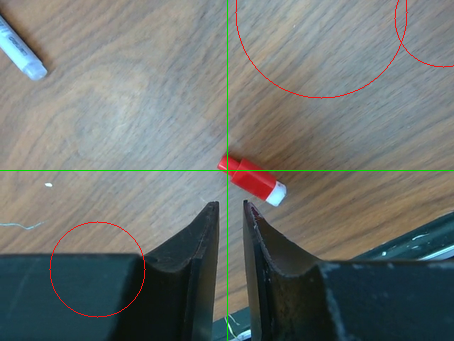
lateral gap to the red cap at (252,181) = Right by 0.5 in
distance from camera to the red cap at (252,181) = 6.3 in
